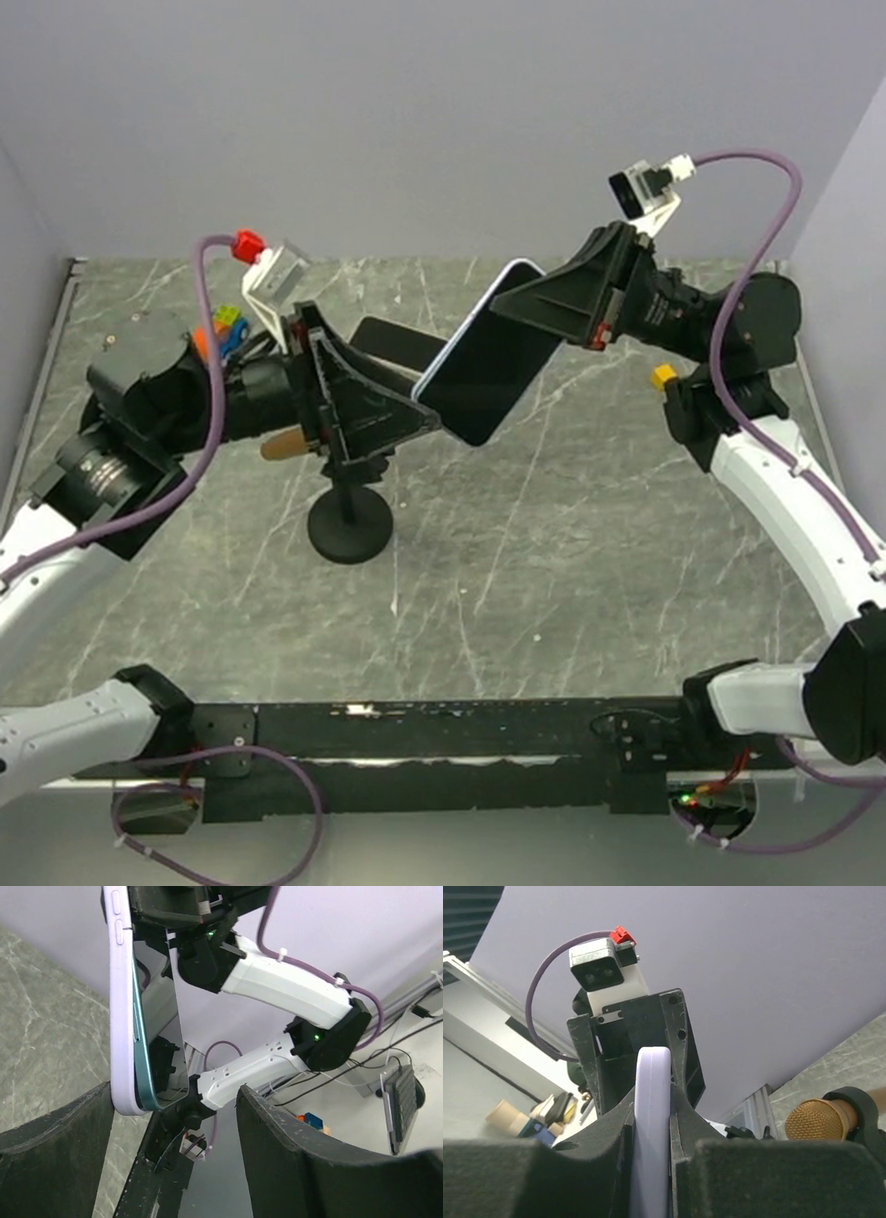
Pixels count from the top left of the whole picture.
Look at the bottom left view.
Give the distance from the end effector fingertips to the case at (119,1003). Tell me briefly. Around 4.9 centimeters, I'd say.
